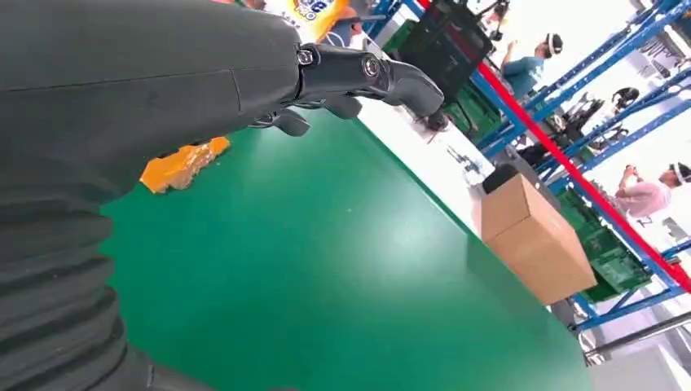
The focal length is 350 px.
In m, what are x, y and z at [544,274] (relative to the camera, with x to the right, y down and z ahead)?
(0.399, 0.158, 0.711)

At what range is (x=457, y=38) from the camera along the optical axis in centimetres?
174.9

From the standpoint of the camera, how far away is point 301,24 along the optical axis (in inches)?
17.62

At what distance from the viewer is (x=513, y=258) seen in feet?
2.356

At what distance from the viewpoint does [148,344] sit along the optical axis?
9.76 inches

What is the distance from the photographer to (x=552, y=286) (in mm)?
717

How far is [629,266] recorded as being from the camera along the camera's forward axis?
2.219 meters

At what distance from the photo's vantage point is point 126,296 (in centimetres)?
25.7

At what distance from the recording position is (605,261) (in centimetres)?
226.2

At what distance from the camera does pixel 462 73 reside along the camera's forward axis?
1761mm
